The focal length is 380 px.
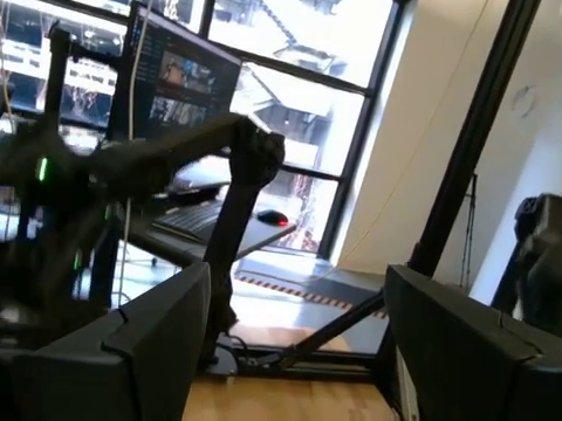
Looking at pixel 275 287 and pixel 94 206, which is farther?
pixel 275 287

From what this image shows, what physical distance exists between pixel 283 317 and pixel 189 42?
6.146ft

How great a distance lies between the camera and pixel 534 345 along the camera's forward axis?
6.3cm

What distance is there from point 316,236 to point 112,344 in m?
3.725

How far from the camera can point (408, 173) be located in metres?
3.379

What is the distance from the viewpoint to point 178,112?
1227 mm

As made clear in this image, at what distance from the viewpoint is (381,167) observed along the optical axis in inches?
131.42

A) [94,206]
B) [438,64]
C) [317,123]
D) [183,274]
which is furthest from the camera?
[317,123]

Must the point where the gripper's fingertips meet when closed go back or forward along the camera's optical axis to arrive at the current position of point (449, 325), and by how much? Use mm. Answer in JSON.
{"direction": "back", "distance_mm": 34}

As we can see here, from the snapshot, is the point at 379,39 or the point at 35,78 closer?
the point at 35,78

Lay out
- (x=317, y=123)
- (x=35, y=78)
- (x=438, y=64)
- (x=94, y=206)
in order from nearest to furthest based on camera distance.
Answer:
(x=94, y=206) < (x=35, y=78) < (x=438, y=64) < (x=317, y=123)

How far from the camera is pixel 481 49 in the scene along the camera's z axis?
3.106 m

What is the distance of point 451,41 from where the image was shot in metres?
3.079

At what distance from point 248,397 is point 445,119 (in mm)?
3209

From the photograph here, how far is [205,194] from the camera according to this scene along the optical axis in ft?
4.582

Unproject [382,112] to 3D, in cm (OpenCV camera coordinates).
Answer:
(84.2, -81.9, 322.3)

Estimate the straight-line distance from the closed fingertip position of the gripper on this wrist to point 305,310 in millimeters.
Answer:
2706

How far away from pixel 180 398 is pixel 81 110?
3227mm

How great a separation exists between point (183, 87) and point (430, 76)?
2571 mm

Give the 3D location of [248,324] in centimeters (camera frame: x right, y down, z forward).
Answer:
(-7.0, 24.4, 80.6)

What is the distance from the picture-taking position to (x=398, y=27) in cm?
327.4

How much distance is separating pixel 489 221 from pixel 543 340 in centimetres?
383.1

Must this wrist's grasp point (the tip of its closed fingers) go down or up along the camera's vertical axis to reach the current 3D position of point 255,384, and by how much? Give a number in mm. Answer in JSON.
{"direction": "down", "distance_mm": 283}

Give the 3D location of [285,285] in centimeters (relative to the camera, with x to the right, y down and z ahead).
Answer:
(2.8, 60.1, 301.7)

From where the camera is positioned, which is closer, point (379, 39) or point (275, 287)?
point (275, 287)

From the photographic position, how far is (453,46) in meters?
3.091

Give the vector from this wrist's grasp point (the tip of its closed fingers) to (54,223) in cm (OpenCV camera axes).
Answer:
(-20.9, -0.8, 22.0)
